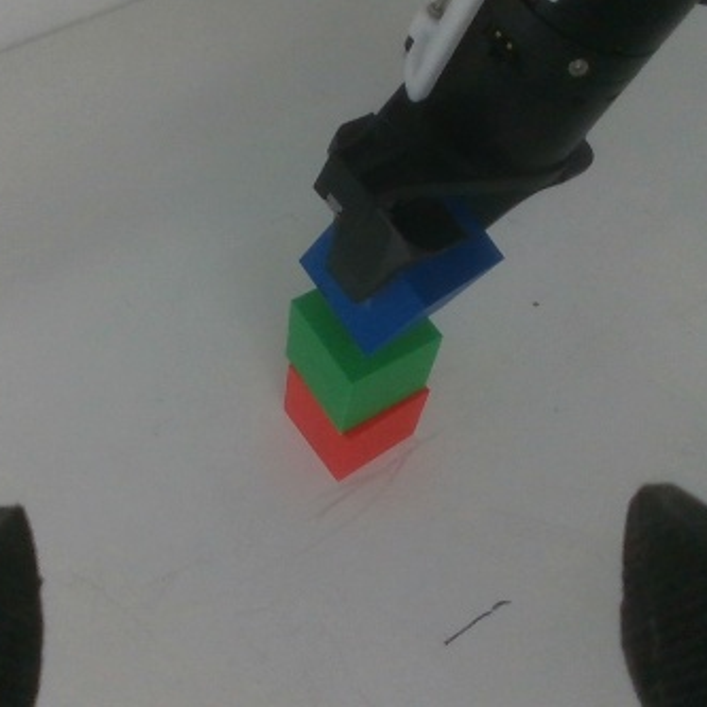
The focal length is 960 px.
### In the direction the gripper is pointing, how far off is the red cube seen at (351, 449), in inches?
12.2 inches

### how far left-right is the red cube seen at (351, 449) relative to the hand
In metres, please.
0.017 metres right

